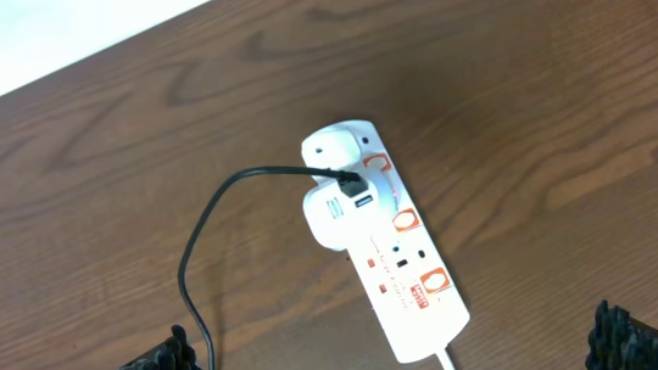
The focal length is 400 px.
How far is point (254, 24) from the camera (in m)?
0.41
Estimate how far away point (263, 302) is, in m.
0.34
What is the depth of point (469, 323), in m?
0.32
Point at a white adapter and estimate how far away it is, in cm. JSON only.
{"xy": [364, 220], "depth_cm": 29.2}
